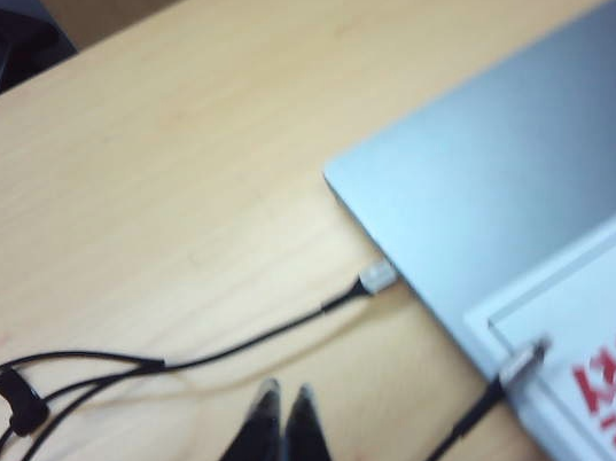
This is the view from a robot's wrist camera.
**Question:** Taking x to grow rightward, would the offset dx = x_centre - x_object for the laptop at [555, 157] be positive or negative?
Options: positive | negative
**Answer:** negative

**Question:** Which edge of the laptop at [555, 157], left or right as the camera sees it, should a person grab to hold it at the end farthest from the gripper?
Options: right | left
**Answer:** right

